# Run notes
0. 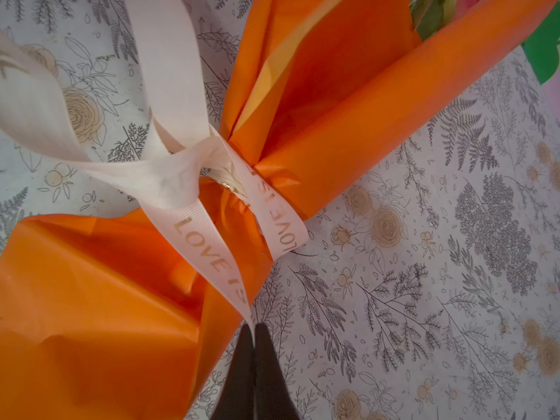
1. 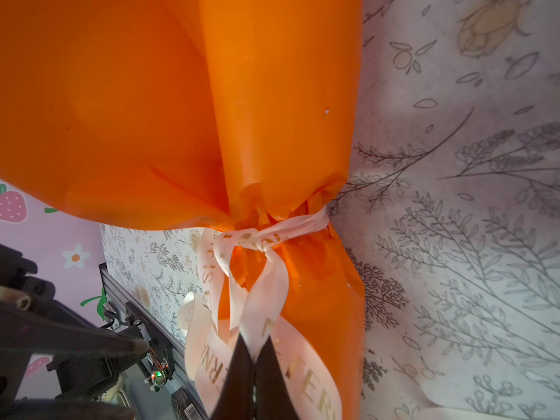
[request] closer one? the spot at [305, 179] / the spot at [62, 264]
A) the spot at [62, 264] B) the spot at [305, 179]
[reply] B) the spot at [305, 179]
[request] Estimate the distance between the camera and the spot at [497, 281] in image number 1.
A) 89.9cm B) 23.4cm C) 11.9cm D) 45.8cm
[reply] C) 11.9cm
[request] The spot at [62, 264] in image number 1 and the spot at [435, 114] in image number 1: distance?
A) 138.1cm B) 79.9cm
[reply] B) 79.9cm
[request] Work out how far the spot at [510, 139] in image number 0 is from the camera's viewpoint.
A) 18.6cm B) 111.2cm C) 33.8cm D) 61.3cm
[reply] C) 33.8cm
